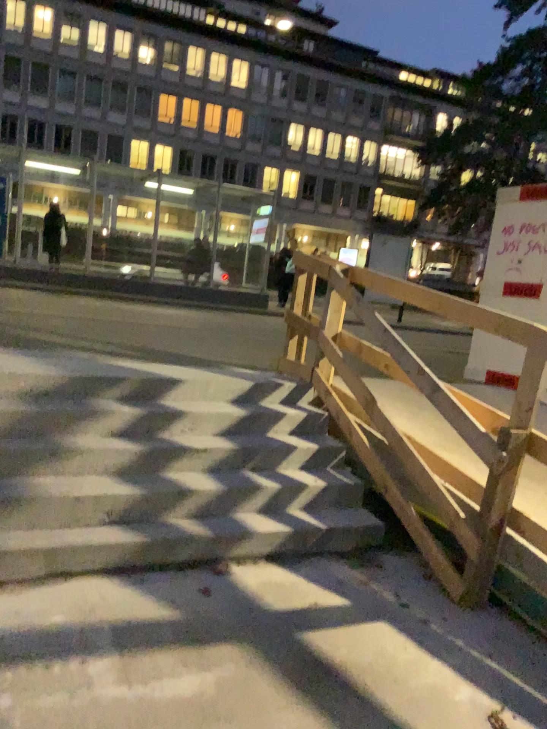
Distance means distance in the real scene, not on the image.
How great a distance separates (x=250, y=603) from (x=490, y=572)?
4.24ft

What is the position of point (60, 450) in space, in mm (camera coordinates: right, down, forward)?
(-1286, 565, 3648)

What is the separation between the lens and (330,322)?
15.5 ft

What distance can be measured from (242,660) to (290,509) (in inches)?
48.5

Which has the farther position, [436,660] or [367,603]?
[367,603]

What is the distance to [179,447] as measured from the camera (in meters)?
3.97

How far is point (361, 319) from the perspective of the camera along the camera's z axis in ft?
13.9

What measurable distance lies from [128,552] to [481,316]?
2.33 meters

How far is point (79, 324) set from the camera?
4.71 m

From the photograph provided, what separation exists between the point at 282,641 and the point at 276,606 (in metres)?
0.28

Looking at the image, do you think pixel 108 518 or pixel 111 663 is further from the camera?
pixel 108 518

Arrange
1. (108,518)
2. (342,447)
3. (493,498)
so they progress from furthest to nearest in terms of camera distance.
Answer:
1. (342,447)
2. (108,518)
3. (493,498)

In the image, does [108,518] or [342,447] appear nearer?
[108,518]

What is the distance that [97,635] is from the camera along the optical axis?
270cm

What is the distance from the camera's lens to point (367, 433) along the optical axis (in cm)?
428

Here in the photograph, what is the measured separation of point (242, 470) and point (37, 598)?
1.50 meters

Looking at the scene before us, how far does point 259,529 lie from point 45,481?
4.14 ft

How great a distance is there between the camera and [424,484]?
3.69 meters

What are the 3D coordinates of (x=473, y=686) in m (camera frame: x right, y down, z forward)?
(0.87, 1.44, 2.62)

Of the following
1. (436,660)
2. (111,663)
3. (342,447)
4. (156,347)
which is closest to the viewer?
(111,663)

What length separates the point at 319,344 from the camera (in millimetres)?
4758

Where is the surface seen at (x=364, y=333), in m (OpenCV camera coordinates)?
(0.64, -0.16, 4.18)

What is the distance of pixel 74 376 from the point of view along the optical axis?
4125 millimetres
